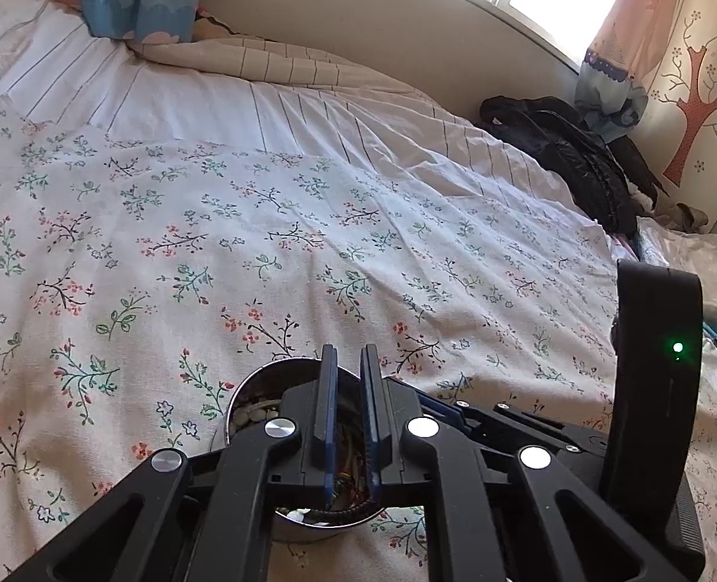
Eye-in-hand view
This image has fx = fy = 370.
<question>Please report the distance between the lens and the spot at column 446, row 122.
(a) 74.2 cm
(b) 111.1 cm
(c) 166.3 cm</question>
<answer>a</answer>
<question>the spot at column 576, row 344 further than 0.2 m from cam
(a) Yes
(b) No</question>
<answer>a</answer>
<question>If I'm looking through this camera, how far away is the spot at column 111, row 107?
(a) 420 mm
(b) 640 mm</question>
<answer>a</answer>
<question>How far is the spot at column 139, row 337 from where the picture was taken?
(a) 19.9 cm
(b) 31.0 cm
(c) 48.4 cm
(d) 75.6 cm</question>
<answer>a</answer>
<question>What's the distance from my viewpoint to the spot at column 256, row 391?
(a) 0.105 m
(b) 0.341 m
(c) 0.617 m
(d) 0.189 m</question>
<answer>d</answer>
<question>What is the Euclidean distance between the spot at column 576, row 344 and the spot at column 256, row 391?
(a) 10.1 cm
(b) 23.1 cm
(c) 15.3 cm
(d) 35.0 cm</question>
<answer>d</answer>
